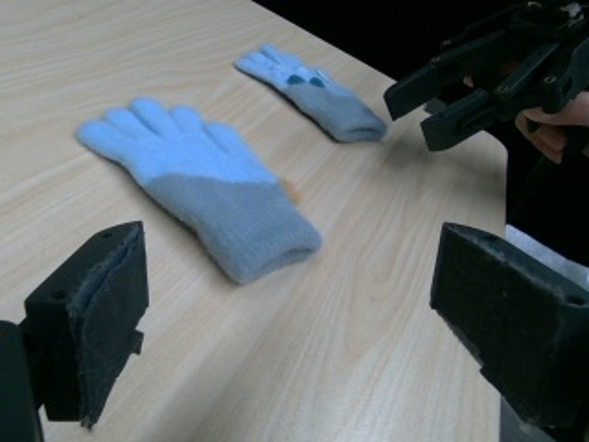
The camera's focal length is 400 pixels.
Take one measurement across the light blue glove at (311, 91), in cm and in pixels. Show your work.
Real size ≈ 12.7 cm
Endpoints: (256, 52), (375, 138)
Size in pixels = sqrt((375 - 256)^2 + (138 - 52)^2) = 147 px
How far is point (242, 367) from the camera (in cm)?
15.0
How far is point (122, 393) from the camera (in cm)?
13.1
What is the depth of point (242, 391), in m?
0.14
